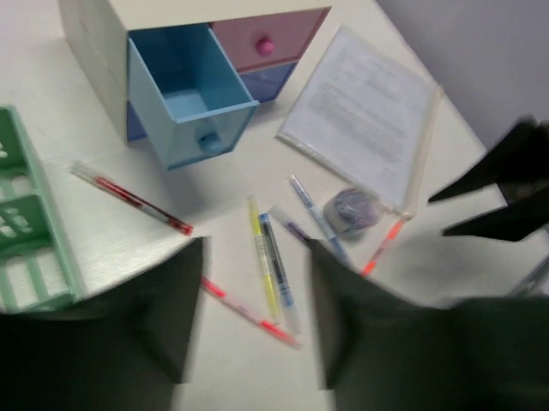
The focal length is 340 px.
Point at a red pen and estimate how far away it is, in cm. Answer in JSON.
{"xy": [81, 170], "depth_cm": 35.4}
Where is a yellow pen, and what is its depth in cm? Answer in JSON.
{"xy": [254, 216], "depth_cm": 40.6}
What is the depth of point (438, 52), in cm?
70.8
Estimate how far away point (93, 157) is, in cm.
36.7
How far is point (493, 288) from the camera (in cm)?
50.9
